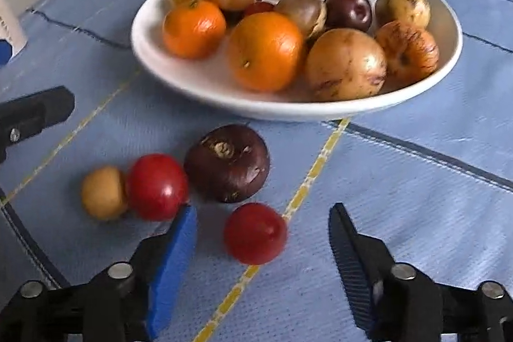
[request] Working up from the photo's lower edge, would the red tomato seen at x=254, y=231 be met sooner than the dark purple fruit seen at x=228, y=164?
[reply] yes
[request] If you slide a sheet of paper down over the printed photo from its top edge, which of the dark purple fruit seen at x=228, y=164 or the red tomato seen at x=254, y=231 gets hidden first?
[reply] the dark purple fruit
